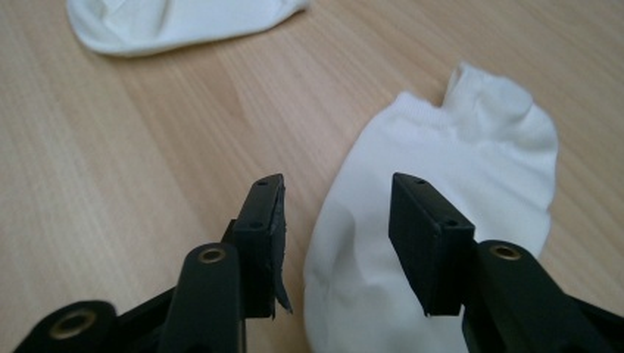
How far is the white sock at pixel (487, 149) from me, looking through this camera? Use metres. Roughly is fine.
Approx. 0.16 m.
